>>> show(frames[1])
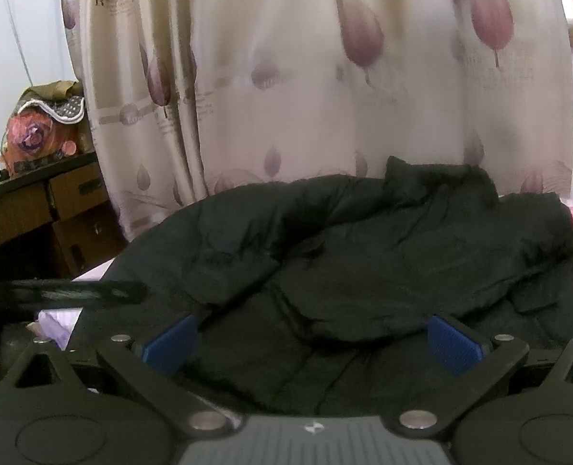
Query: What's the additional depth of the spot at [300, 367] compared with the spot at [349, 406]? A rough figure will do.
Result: ~5 cm
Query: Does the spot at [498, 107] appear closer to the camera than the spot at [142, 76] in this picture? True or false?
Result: true
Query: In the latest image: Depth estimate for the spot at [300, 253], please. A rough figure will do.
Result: ~50 cm
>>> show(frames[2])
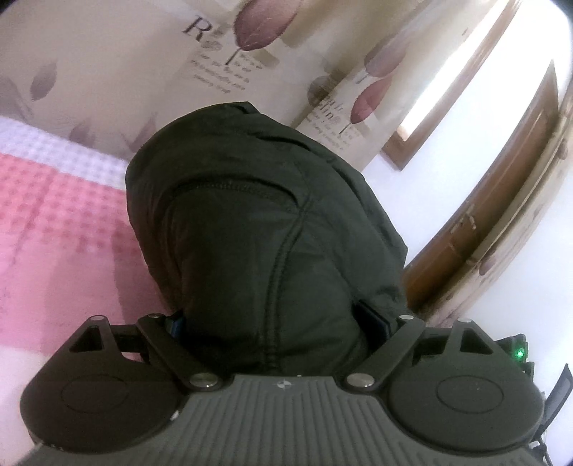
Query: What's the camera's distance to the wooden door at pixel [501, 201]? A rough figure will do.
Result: ~108 cm
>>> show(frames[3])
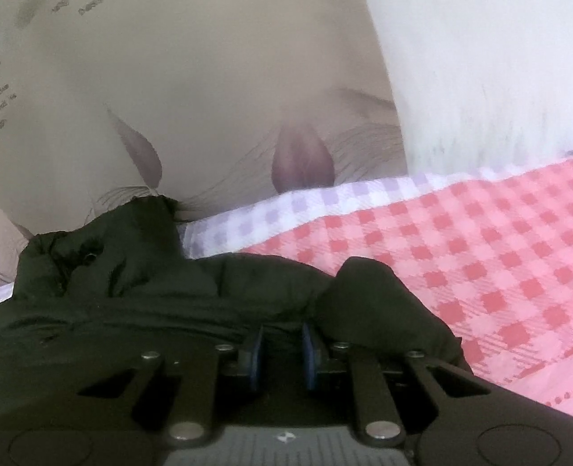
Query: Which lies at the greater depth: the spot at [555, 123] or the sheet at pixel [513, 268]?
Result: the spot at [555, 123]
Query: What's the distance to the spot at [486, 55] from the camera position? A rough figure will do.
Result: ~22 cm
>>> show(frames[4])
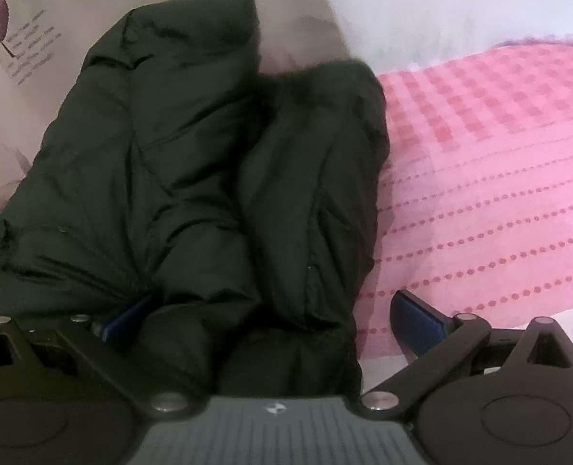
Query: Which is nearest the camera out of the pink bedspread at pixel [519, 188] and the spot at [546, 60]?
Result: the pink bedspread at pixel [519, 188]
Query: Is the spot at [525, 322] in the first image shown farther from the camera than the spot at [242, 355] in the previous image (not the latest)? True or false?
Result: true
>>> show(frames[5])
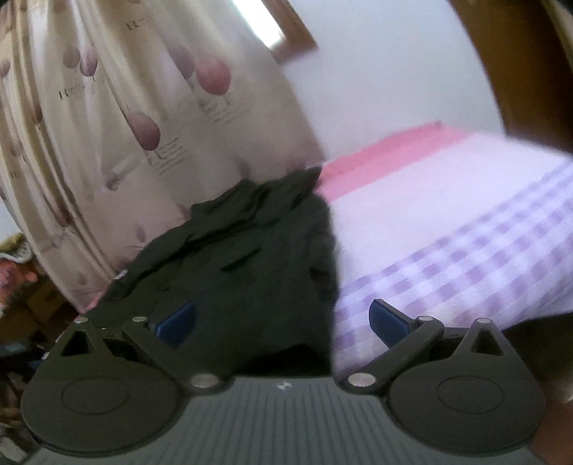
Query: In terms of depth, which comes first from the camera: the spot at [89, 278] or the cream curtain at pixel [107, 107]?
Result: the cream curtain at pixel [107, 107]
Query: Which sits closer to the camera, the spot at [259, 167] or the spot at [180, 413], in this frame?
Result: the spot at [180, 413]
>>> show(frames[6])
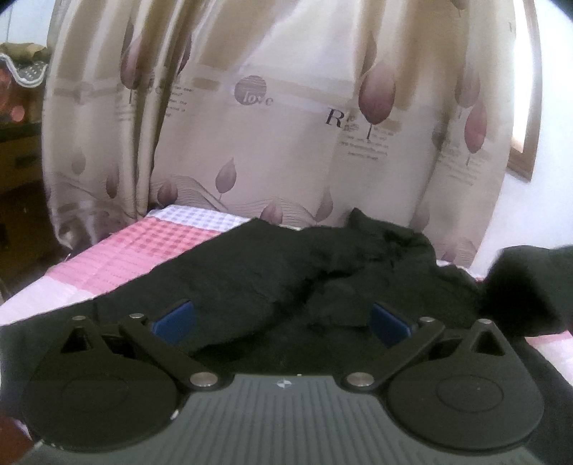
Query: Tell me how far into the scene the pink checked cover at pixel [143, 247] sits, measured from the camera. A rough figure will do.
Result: ~45 cm
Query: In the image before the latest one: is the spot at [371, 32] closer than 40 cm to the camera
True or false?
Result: false
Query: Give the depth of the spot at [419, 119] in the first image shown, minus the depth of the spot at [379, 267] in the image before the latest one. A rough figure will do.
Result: 48 cm
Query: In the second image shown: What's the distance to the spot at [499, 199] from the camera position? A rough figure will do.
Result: ~106 cm
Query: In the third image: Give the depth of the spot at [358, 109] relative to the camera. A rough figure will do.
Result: ~26 cm
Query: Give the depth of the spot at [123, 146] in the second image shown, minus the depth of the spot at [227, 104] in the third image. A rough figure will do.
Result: 17 cm
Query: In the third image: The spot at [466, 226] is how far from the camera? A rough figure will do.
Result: ~19 cm
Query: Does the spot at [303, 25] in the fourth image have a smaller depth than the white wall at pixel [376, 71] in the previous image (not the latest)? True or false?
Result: true
